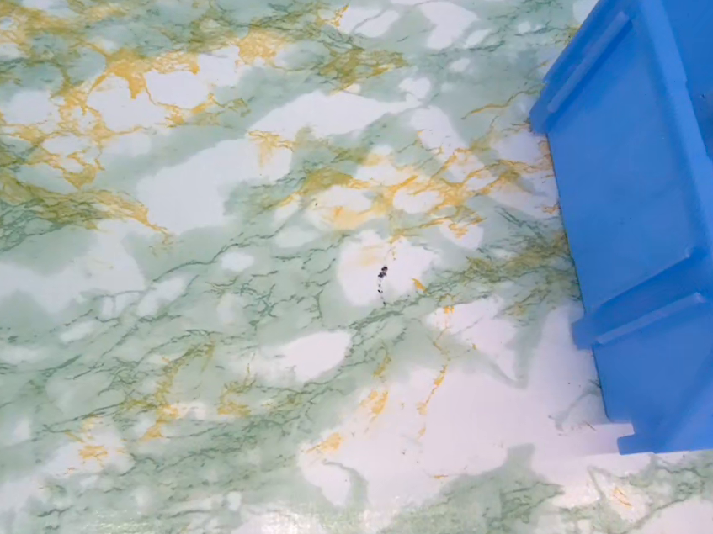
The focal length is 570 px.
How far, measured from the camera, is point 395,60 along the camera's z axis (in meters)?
0.390

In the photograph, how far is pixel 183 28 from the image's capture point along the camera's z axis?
36.5 cm

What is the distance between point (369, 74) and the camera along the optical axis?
38.2cm

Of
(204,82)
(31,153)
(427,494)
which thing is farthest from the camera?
(204,82)

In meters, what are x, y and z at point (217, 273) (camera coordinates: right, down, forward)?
(-0.078, 0.004, 0.313)

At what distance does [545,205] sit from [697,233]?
12.4cm

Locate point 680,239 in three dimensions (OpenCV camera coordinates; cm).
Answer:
(14.7, -1.0, 27.2)

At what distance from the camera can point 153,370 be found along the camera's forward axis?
28.7 centimetres

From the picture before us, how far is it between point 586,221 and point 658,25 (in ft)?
0.335

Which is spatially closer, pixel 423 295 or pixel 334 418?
pixel 334 418

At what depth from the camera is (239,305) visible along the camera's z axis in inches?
12.16

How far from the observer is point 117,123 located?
1.090 ft

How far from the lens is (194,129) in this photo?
342 millimetres

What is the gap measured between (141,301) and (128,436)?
68mm

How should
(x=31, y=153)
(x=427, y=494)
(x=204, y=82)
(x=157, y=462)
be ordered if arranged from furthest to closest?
(x=204, y=82)
(x=31, y=153)
(x=427, y=494)
(x=157, y=462)

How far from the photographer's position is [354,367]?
0.310 meters

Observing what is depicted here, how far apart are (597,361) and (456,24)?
0.758 feet

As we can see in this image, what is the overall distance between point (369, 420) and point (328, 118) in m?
0.177

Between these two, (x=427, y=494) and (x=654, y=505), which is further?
(x=654, y=505)

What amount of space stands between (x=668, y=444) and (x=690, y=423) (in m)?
0.015

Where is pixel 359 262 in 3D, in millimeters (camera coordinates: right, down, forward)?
(1, -1, 333)

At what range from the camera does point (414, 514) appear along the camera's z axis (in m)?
0.289

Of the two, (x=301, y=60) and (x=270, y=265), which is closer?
(x=270, y=265)
